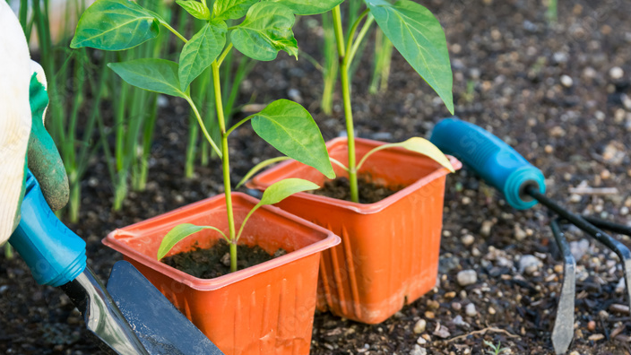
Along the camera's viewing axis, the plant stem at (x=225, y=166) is 569 mm out.
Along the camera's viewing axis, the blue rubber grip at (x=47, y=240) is 507 mm out.
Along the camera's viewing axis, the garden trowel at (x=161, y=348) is 544 mm out.
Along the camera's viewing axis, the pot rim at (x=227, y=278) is 547 mm out.
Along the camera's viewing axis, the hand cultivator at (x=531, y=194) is 705 mm out.
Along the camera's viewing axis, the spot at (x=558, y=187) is 804 mm out.
